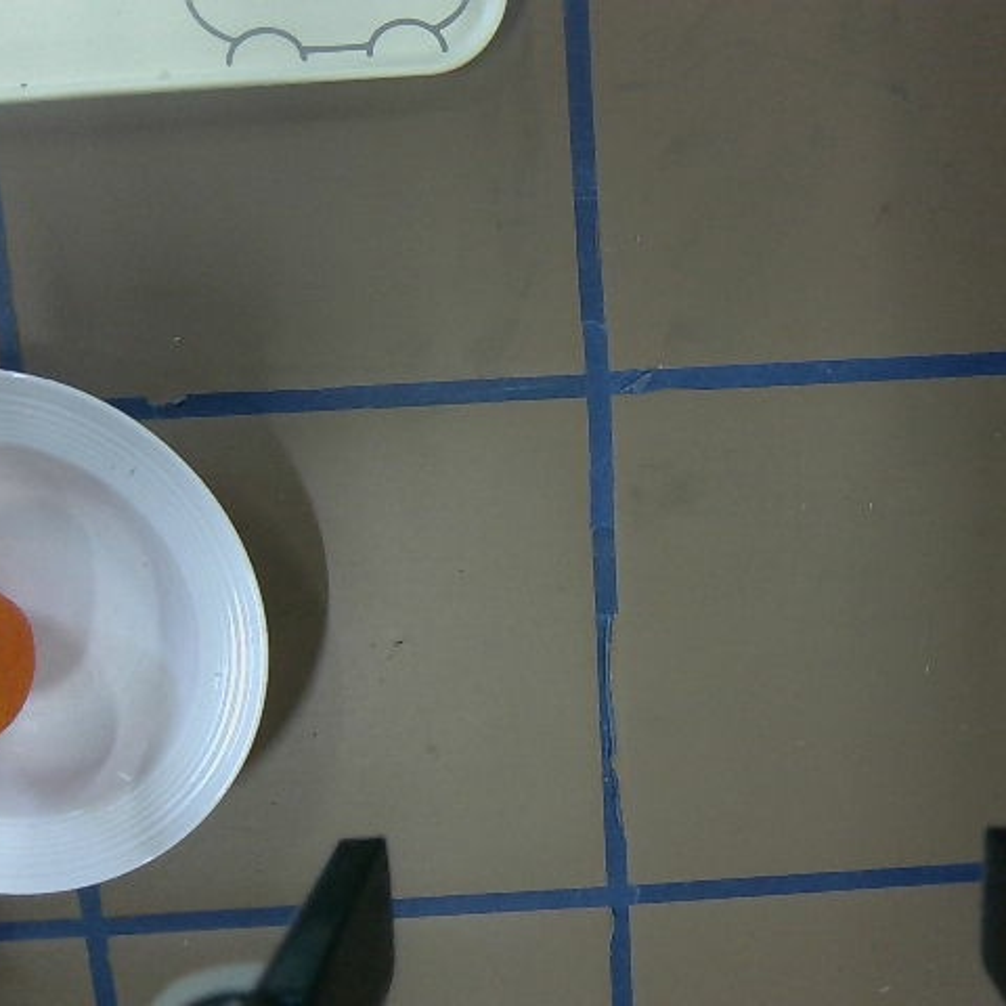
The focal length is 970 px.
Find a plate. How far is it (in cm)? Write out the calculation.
Location: (66, 512)
Opposite edges: (100, 401), (100, 881)
Size in the image = 881 − 401 = 480 px
Real size ≈ 20.7 cm
Depth = focal length × real size / size in the image = 970 × 20.7 / 480 = 41.8 cm
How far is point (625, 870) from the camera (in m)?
0.458
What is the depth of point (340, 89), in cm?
39.2
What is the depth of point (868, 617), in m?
0.439
